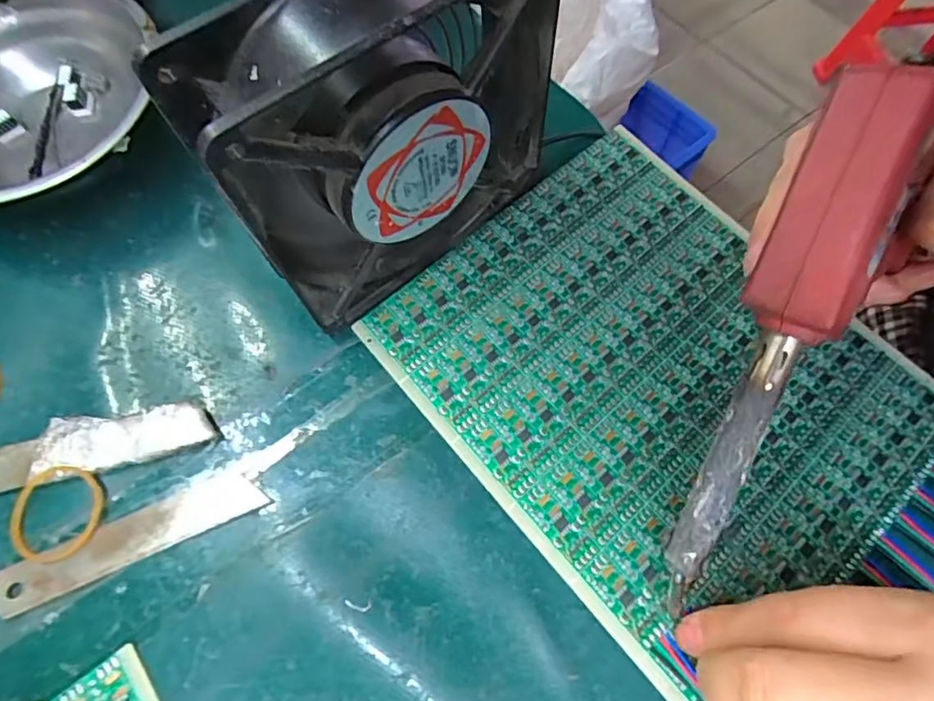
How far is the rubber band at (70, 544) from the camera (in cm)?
20.4
